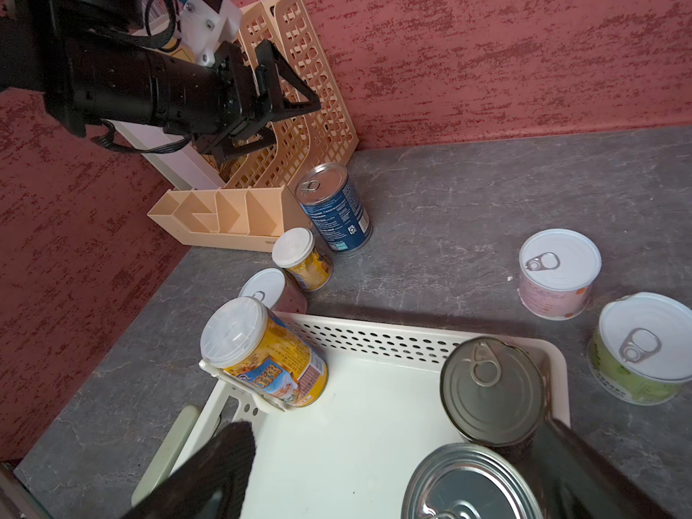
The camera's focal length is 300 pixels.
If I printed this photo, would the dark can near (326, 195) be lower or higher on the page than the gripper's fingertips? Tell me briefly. In the photo, the dark can near (326, 195) appears higher than the gripper's fingertips.
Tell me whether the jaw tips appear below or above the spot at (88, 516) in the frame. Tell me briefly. The jaw tips appear above the spot at (88, 516) in the frame.
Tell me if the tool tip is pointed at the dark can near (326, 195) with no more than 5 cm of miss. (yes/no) No.
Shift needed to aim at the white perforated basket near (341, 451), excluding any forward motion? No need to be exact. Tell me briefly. 5 cm to the left and 23 cm down, roughly.
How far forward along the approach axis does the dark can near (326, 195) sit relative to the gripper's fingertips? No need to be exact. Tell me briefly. Roughly 36 cm ahead of the tips.
